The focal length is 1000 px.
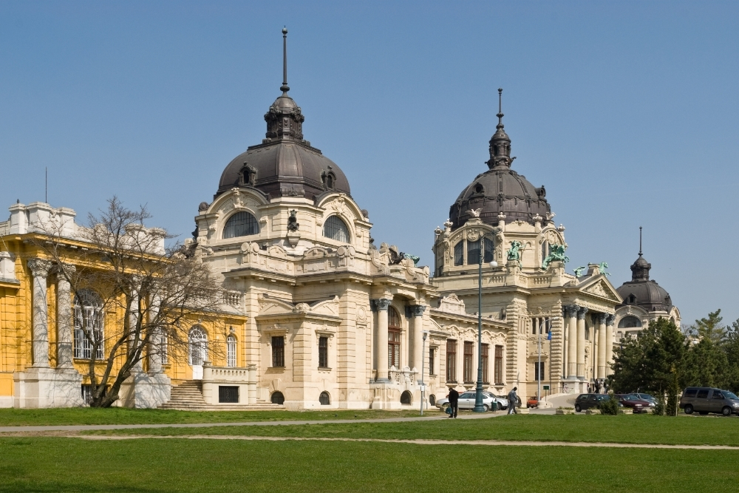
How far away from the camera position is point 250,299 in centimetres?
5772

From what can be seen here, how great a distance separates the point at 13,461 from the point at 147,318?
28070 millimetres

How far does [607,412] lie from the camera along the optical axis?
5091 cm

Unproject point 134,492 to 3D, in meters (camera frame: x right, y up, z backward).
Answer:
(-3.71, -3.88, -15.77)

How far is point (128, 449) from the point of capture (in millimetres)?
22688

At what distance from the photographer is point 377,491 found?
1612 centimetres

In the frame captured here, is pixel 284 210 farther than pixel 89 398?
Yes

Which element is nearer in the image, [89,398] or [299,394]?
[89,398]

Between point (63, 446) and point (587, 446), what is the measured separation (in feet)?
43.0

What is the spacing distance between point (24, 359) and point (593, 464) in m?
29.9

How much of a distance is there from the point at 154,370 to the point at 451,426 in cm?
1988

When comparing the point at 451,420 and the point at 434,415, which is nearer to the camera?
the point at 451,420

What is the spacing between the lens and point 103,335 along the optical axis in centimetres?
4766

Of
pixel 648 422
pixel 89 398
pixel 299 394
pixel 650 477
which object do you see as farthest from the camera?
pixel 299 394

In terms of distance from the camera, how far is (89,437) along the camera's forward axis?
2648 cm

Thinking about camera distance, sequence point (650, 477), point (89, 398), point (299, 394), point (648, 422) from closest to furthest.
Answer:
point (650, 477) < point (648, 422) < point (89, 398) < point (299, 394)

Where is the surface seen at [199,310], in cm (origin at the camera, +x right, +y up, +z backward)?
(-827, -314, -4881)

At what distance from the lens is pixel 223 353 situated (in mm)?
55562

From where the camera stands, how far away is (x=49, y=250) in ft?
142

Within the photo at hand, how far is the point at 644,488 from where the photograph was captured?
55.2 feet

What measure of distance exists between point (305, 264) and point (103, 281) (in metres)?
17.3

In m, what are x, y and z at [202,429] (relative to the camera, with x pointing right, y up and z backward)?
(-5.28, -5.78, -31.72)

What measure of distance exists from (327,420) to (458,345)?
131 feet
